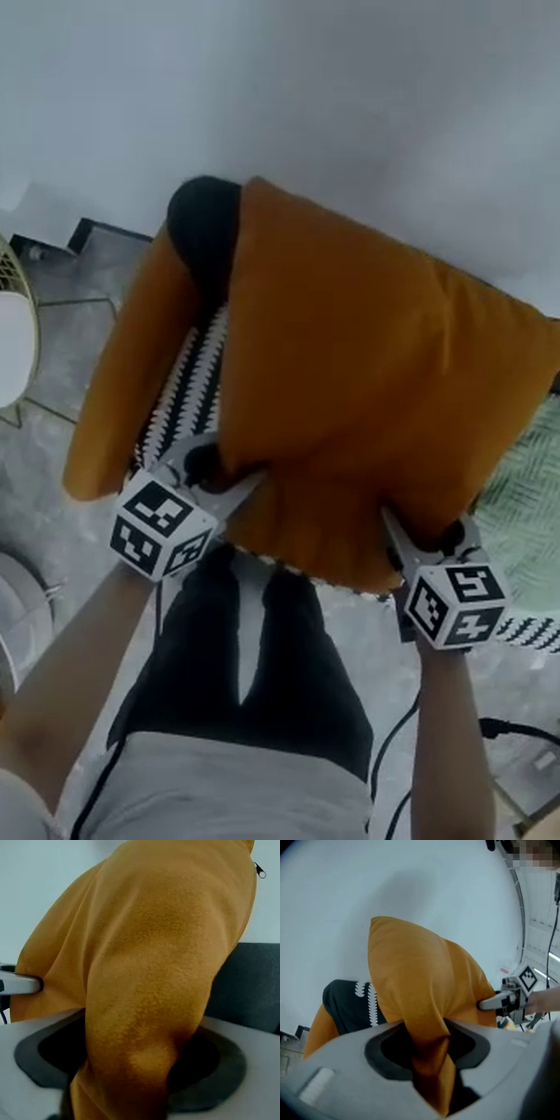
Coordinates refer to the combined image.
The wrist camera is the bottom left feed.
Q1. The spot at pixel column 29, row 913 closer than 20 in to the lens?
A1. no

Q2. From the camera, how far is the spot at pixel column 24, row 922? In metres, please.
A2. Somewhere near 1.011 m.

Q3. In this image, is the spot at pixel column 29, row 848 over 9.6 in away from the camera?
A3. yes

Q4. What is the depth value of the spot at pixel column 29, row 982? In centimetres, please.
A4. The camera is 17.8 cm from the spot at pixel column 29, row 982.

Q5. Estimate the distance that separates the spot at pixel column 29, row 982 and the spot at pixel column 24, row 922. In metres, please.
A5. 1.416 m

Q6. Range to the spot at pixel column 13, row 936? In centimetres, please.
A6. 97.1 cm, roughly.

